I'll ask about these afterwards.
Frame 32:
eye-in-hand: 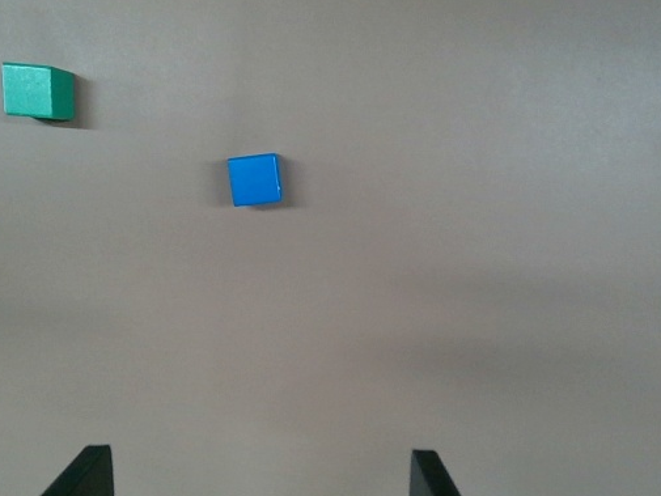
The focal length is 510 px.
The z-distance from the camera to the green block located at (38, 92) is 49 centimeters.
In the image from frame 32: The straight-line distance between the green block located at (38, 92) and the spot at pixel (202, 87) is 16 centimeters.
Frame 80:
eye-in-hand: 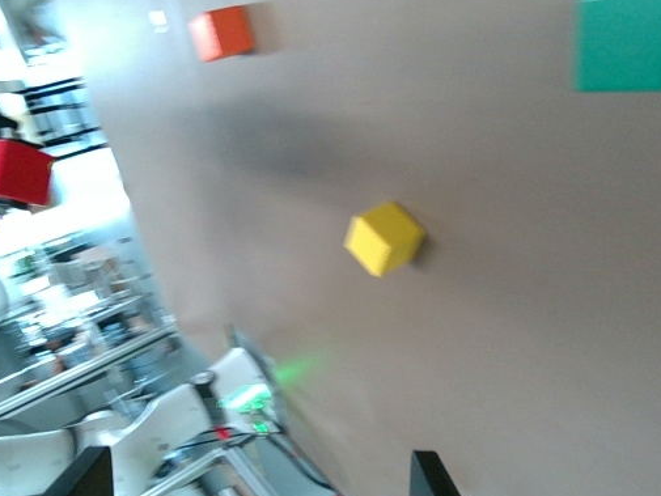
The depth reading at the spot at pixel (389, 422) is 73 centimeters.
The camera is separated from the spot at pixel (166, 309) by 165 centimeters.
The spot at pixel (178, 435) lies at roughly 100 centimeters from the camera.
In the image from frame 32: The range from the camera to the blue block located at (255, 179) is 52 centimeters.
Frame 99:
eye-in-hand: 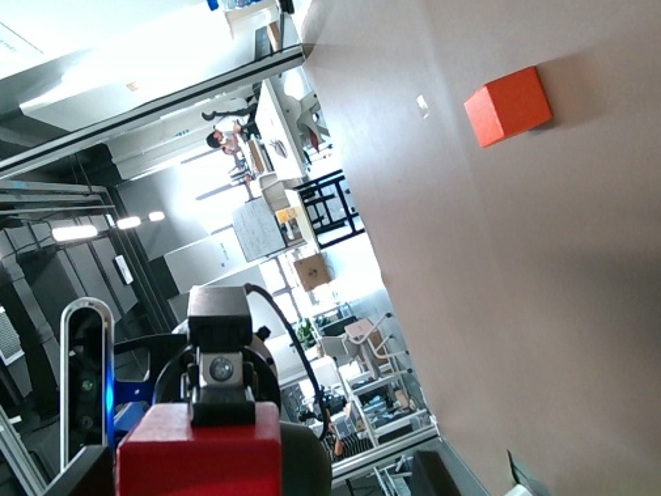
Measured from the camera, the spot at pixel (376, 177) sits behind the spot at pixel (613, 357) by 63 centimeters.
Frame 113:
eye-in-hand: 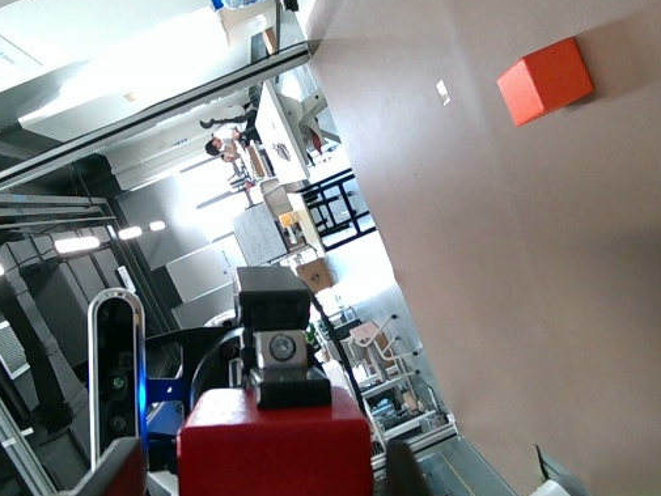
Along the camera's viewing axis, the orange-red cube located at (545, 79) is 45 centimeters out.
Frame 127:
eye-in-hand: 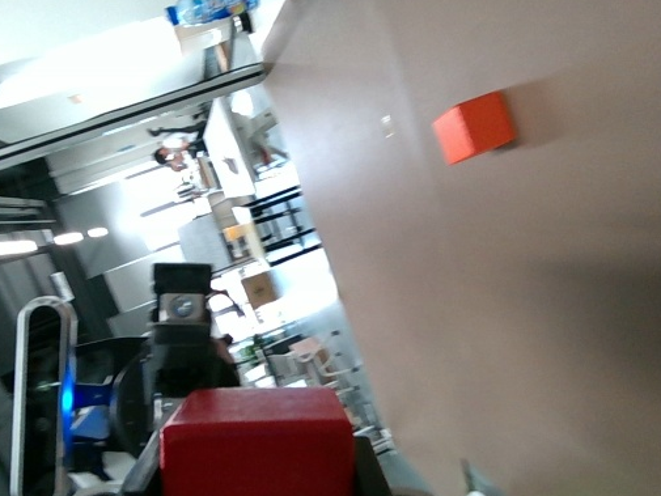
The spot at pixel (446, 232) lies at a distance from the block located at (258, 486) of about 60 centimeters.
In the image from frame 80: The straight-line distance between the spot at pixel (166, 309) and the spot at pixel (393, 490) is 108 centimeters.
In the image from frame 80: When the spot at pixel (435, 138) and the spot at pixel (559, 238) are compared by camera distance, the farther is the spot at pixel (435, 138).
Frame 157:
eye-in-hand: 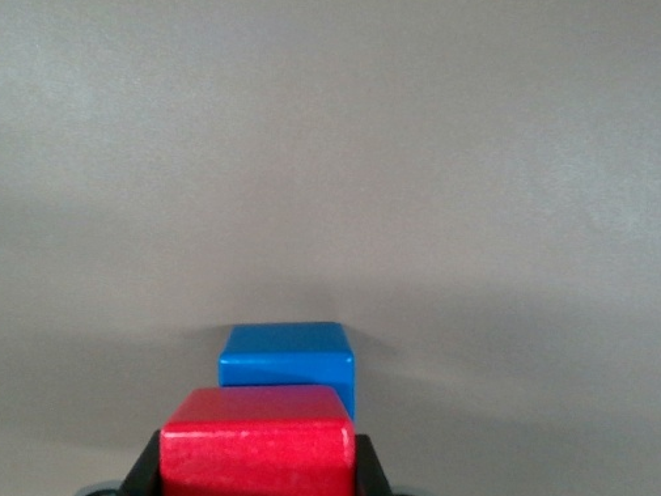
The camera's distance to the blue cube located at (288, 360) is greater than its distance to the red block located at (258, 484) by 5 centimeters.
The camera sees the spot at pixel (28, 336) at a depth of 22 centimeters.
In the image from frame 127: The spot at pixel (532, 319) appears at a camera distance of 58 centimeters.
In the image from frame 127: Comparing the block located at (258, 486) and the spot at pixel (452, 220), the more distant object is the spot at pixel (452, 220).
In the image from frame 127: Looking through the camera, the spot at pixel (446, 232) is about 70 centimeters away.
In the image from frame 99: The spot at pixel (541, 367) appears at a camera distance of 67 centimeters.
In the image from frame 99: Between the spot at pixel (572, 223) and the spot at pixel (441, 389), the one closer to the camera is the spot at pixel (572, 223).
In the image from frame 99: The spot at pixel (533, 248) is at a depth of 58 centimeters.
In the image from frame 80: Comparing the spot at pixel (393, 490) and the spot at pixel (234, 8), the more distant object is the spot at pixel (393, 490).
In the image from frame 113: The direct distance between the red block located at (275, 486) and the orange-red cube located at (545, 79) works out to 41 centimeters.
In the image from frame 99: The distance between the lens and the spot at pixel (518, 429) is 84 centimeters.
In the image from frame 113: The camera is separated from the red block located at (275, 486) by 16 centimeters.
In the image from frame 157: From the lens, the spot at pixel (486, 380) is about 24 centimeters away.
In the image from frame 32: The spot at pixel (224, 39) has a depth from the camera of 54 centimeters.
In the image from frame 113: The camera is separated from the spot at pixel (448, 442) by 152 centimeters.
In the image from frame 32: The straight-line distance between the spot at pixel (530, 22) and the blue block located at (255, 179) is 33 centimeters.
